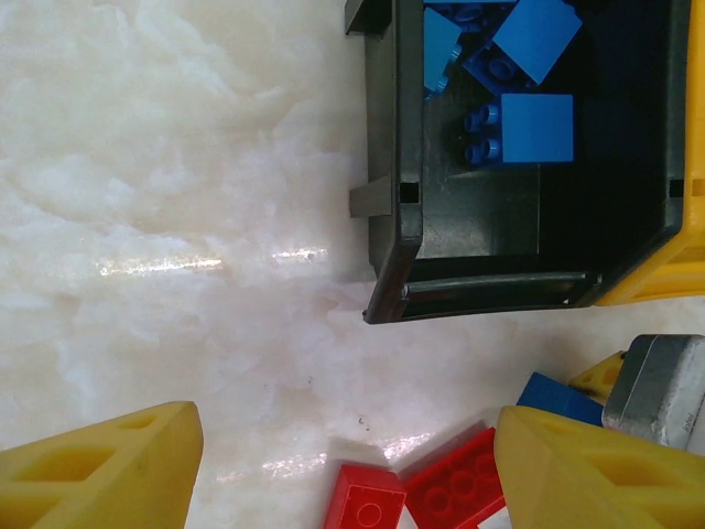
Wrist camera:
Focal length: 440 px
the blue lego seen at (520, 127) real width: 1.3 inches
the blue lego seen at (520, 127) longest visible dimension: 1.9 inches
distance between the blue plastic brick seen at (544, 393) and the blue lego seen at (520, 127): 5.6 inches
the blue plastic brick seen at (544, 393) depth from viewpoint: 9.3 inches
